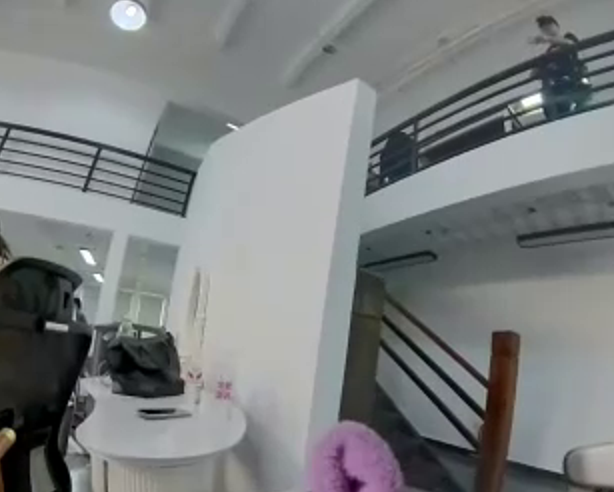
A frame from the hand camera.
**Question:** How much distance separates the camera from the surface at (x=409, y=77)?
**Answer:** Estimated at 509.3 cm.

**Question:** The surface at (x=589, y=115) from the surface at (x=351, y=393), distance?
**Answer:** They're about 245.3 cm apart.

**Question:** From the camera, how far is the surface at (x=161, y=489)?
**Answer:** The surface at (x=161, y=489) sits about 49.7 cm away.

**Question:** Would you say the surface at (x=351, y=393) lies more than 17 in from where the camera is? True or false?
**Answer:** true

